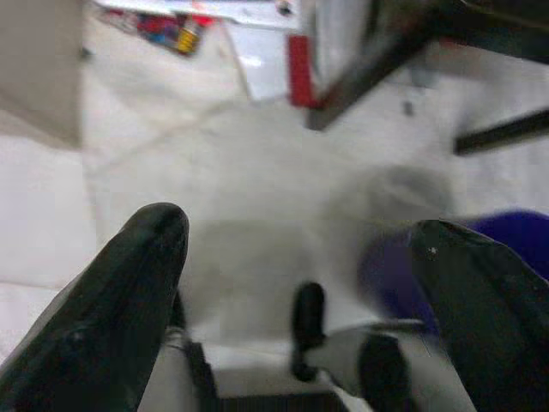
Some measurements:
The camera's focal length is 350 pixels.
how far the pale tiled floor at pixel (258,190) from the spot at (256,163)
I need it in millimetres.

The distance is about 53 mm.

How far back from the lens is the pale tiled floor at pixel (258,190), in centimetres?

Approximately 69.8 cm.

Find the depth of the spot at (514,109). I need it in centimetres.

Roughly 83.2 cm from the viewpoint.

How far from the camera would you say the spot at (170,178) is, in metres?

About 0.665 m from the camera.

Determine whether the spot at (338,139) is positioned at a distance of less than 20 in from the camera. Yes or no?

No.

